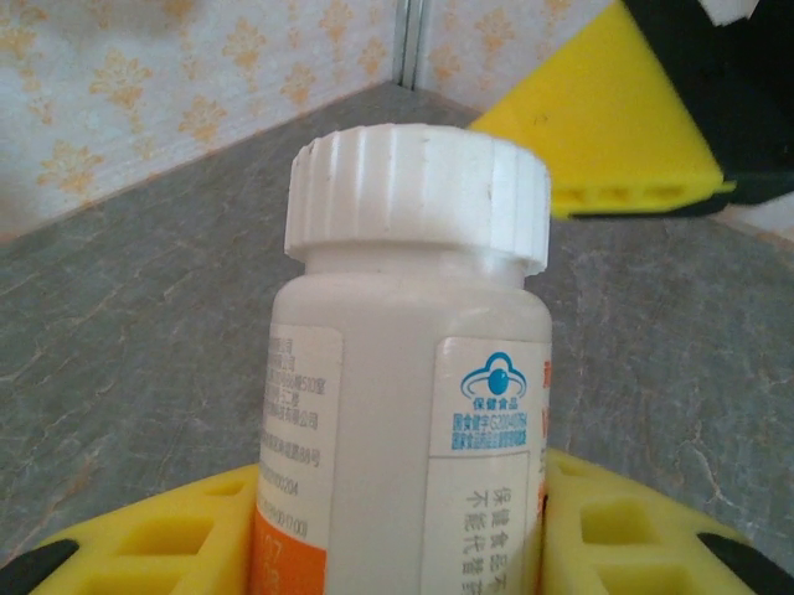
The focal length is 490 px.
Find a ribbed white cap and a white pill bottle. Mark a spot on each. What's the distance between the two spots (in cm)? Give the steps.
Ribbed white cap: pixel (419, 198), depth ≈ 6.2 cm
White pill bottle: pixel (410, 372), depth ≈ 6.0 cm
Gap in the image plane ≈ 2.2 cm
Depth gap = 6.2 − 6.0 = 0.2 cm
Total distance = √(gap in the image plane² + depth gap²) = √(2.2² + 0.2²) = 2.2 cm
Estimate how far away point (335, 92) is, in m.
0.67
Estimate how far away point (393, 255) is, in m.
0.06
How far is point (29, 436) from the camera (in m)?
0.31
